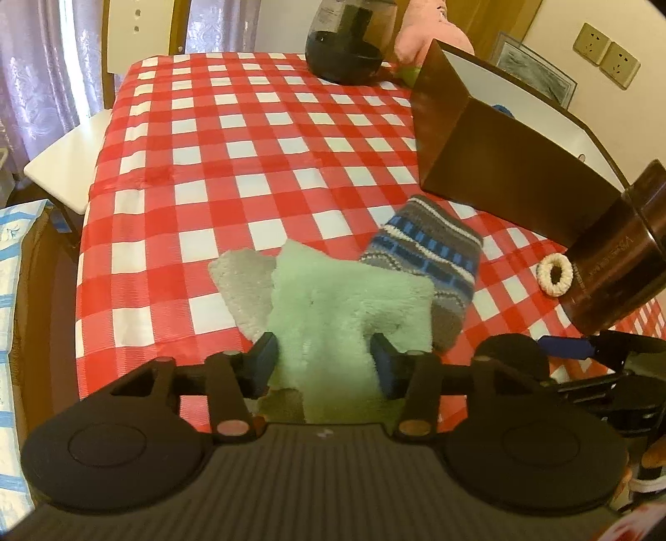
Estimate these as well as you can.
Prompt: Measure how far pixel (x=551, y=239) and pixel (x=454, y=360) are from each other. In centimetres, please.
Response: 25.6 centimetres

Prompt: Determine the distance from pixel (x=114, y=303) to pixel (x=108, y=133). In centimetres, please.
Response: 21.3 centimetres

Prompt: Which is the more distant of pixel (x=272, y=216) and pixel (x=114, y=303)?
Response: Pixel (x=272, y=216)

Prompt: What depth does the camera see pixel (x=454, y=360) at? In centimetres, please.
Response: 21.0 centimetres

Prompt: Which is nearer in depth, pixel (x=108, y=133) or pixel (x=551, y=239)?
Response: Pixel (x=108, y=133)

